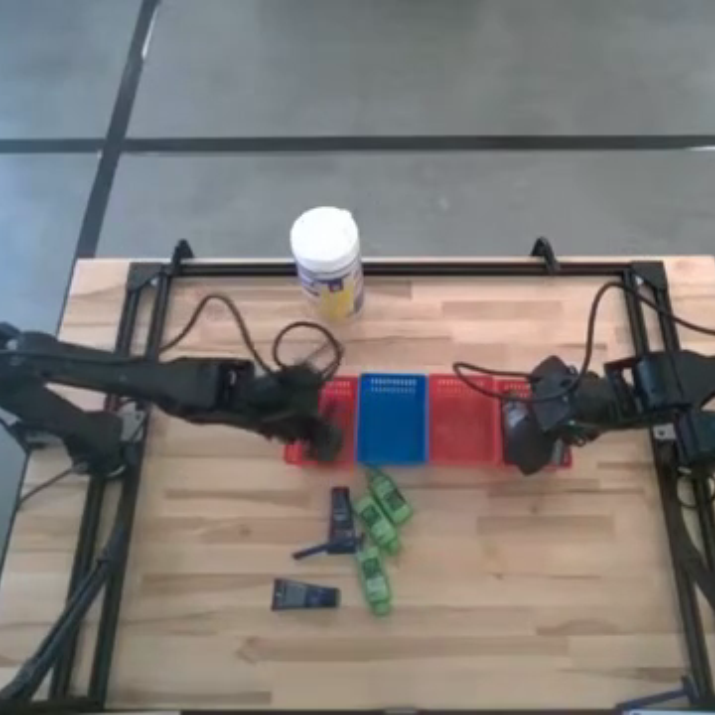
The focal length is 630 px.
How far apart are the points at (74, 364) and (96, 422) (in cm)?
23.8
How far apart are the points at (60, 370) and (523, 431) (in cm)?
54.9
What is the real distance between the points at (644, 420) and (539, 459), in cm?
15.0
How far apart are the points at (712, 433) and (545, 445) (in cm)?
26.2
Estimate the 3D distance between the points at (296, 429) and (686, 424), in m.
0.56
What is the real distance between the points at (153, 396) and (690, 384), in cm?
60.5
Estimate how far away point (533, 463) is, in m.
0.81
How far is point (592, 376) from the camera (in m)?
0.89
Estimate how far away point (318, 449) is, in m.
0.84
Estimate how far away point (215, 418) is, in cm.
75.8
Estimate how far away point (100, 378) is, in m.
0.70
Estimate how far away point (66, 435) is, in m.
0.86
